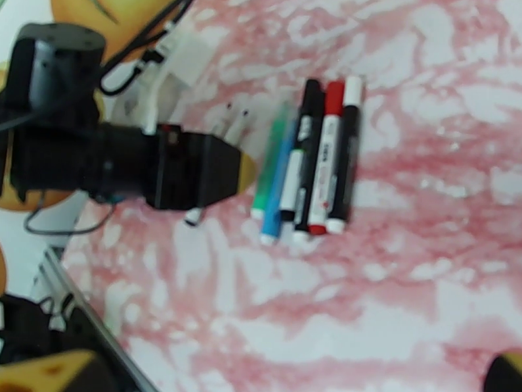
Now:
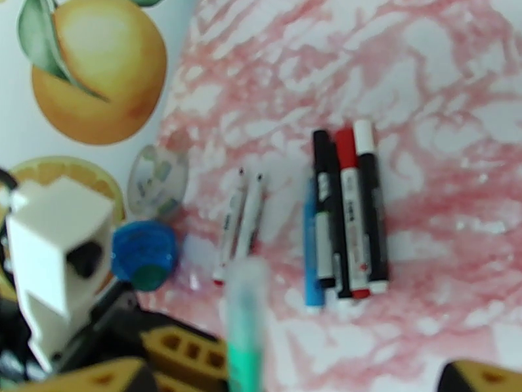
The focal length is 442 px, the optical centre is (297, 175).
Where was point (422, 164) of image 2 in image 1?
[401, 125]
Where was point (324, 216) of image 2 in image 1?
[298, 153]
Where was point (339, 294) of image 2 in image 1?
[296, 227]
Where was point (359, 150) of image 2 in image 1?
[346, 101]
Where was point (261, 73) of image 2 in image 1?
[270, 24]
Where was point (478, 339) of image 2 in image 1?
[420, 292]
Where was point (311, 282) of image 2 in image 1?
[272, 212]
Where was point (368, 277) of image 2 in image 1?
[327, 214]
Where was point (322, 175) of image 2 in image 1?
[306, 118]
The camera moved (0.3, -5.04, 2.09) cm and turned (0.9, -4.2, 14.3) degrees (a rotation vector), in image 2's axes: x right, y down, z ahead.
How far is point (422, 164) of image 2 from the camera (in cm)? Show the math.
Same point in image 1: (401, 125)
Lens distortion: small
With the camera's turn undone = (401, 125) rotated by (-0.9, 4.2, -14.3) degrees = (420, 102)
Shift in y = 102 − 164 = -62 px
Pixels from centre = 102 − 175 = -73 px
Depth = (focal length × move down − pixels from centre × move ahead) / shift = (442 × (-5.04) − (-73) × 2.09) / (-62) = (-2227.68 − (-152.57)) / (-62) = -2075.11 / (-62) = 33.5 cm
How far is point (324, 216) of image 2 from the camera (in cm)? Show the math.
Same point in image 1: (298, 153)
Lens distortion: small
With the camera's turn undone = (298, 153) rotated by (-0.9, 4.2, -14.3) degrees = (325, 156)
Shift in y = 156 − 216 = -60 px
Pixels from centre = 156 − 175 = -19 px
Depth = (focal length × move down − pixels from centre × move ahead) / shift = (442 × (-5.04) − (-19) × 2.09) / (-60) = (-2227.68 − (-39.71)) / (-60) = -2187.97 / (-60) = 36.5 cm
